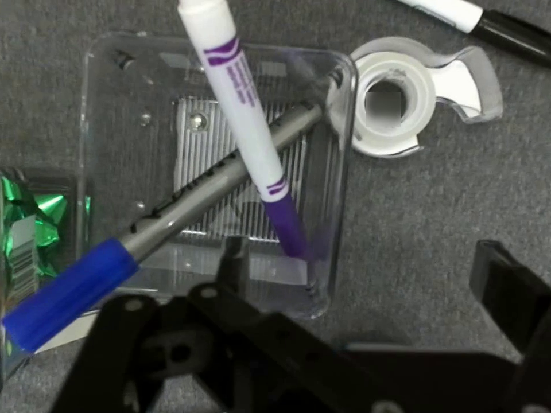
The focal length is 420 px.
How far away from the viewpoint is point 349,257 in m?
0.236

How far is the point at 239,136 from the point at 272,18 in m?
0.093

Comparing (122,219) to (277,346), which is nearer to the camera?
(277,346)

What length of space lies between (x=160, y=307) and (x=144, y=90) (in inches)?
6.21

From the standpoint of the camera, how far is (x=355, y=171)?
0.230 metres

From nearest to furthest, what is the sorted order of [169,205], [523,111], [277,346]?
[277,346]
[169,205]
[523,111]

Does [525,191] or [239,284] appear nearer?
[239,284]

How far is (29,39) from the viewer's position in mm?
235

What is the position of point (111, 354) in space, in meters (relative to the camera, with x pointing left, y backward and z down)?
(0.035, -0.090, 0.032)

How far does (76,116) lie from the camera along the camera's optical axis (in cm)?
23.8

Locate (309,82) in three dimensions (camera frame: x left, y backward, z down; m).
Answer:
(-0.018, -0.225, -0.066)

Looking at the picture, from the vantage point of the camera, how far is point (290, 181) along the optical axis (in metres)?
0.232

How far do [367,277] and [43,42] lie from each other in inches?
8.71

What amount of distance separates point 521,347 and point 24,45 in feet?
0.897

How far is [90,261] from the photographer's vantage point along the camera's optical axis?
0.512 feet

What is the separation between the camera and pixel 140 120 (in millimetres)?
235

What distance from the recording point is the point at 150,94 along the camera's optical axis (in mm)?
233

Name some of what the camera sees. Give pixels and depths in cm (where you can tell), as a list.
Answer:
- clear square container [322,191]
- black-capped marker [522,37]: 20.8 cm
- blue cap [74,292]: 15.2 cm
- tape dispenser [387,105]: 21.2 cm
- white-and-purple marker [245,104]: 15.9 cm
